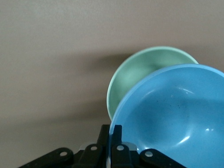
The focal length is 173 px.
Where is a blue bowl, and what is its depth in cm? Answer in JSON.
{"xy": [187, 117], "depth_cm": 18.2}
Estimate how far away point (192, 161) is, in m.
0.176
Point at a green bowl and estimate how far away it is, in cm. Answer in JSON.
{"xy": [142, 69], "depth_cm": 25.0}
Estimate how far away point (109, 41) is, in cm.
25.0
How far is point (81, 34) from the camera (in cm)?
24.3
